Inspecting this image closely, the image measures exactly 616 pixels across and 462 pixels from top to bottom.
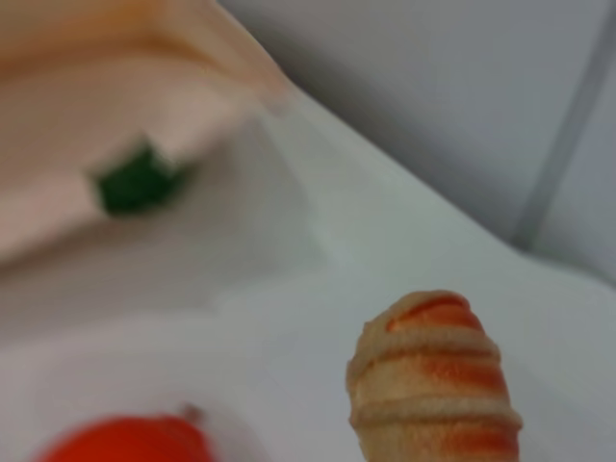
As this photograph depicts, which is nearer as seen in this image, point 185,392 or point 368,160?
point 185,392

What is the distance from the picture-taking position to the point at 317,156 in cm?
38.9

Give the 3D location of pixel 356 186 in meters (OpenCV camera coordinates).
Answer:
(0.027, -0.030, 0.373)

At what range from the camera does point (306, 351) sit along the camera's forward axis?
0.299 meters

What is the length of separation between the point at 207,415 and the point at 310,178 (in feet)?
0.537

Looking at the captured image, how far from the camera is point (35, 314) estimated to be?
11.91 inches

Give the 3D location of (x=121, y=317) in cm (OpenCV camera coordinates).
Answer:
(-10.0, 4.4, 30.5)

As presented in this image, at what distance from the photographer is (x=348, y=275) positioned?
0.330 metres

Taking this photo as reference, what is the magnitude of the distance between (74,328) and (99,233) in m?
0.061

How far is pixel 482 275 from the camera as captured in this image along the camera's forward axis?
1.104 feet

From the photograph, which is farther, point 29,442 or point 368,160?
point 368,160

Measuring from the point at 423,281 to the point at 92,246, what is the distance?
0.188 metres

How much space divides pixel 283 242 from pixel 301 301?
4.2cm

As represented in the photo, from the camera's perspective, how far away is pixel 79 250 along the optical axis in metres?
0.328

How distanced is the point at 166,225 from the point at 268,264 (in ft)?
0.216

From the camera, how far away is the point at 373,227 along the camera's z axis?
1.157 ft

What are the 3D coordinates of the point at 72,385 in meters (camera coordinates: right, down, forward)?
(-0.115, 0.073, 0.281)

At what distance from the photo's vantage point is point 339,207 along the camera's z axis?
36.1cm

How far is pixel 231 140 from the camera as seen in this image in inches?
15.46

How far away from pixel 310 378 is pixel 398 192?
139 millimetres
